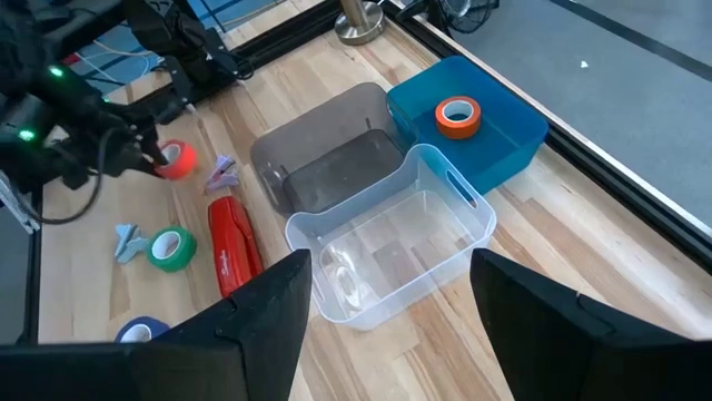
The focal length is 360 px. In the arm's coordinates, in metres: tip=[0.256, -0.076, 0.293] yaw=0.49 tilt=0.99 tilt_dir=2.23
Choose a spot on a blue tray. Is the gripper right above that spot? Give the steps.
Blue tray: pixel (505, 137)
Going straight down, the gripper lands at: (451, 390)
Error right in the picture ≈ 0.116 m
Error up in the picture ≈ 0.304 m
Picture right, in the arm's axes = (cos(yaw), sin(yaw)) = (cos(0.49), sin(0.49)) = (0.882, 0.471)
Picture up, in the arm's axes = (-sin(yaw), cos(yaw)) = (-0.471, 0.882)
Move = error right × picture right + error up × picture up = 0.116 × (0.882, 0.471) + 0.304 × (-0.471, 0.882) = (-0.041, 0.323) m
Target = tip + move = (0.256, -0.076) + (-0.041, 0.323) = (0.215, 0.247) m
Distance to move = √((-0.041)² + 0.323²) = 0.326 m
Lined up (within 0.02 m)? 0.326 ≥ 0.02, so no
